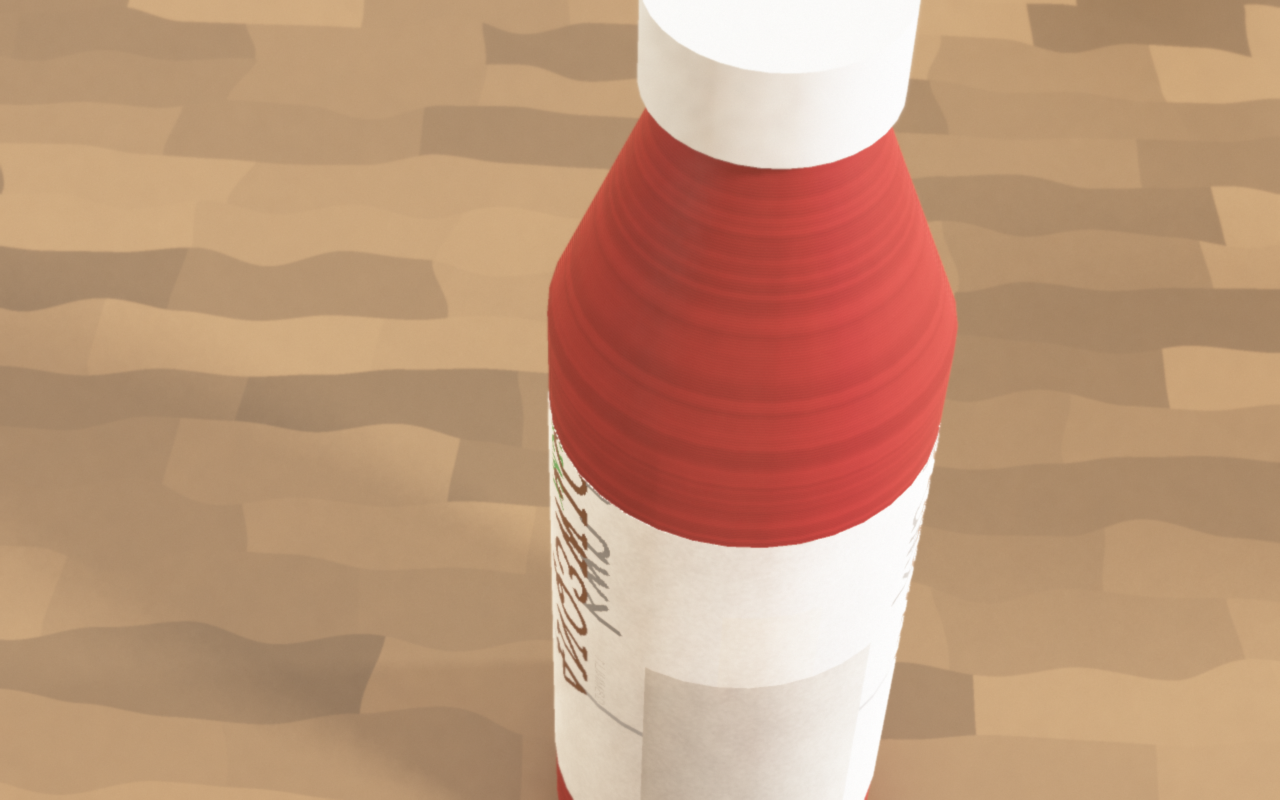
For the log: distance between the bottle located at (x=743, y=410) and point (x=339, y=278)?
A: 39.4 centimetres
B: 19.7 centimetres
B
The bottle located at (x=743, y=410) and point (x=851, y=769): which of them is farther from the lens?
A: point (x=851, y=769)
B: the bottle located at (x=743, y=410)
A
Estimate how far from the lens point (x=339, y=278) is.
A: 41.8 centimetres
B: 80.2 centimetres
A
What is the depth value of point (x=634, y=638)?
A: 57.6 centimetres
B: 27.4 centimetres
B
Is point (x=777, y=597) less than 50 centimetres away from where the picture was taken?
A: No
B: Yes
B
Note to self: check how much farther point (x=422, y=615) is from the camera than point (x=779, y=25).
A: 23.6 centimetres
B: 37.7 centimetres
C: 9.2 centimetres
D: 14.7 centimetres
D
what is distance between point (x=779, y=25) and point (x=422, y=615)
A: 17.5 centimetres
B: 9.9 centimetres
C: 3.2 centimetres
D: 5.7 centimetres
A
